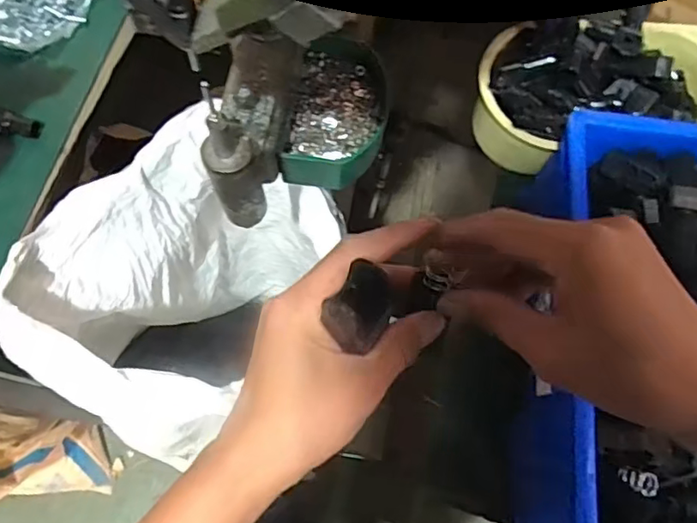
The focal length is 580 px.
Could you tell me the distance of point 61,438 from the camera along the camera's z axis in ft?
3.582

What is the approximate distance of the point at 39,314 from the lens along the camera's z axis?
0.554 metres

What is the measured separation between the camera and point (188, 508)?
0.264 metres

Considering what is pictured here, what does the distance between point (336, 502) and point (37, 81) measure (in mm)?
951

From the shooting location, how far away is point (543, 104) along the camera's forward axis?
51.5 centimetres

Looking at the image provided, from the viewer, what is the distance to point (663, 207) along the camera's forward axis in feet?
1.501

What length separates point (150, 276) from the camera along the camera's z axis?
0.675 metres

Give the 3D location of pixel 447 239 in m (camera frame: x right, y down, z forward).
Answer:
(0.045, -0.010, 0.273)

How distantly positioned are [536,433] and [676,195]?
0.762 feet

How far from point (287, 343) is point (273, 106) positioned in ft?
0.780

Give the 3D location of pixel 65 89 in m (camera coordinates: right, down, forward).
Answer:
(-0.298, -0.181, 0.598)

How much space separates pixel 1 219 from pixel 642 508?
2.010 feet

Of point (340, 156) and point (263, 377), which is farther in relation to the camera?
point (340, 156)

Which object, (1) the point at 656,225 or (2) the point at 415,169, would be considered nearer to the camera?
(1) the point at 656,225

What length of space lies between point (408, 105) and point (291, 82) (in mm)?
873

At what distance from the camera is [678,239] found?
447 millimetres

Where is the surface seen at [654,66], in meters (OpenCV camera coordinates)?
(0.258, -0.165, 0.511)

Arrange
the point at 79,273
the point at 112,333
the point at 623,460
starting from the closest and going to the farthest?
1. the point at 623,460
2. the point at 79,273
3. the point at 112,333

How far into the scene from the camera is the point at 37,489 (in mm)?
1133

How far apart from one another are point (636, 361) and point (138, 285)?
557 mm

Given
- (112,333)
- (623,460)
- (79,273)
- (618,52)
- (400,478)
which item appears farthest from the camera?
(400,478)

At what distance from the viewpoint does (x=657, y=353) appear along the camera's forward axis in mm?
226

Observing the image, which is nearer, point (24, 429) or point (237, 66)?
point (237, 66)
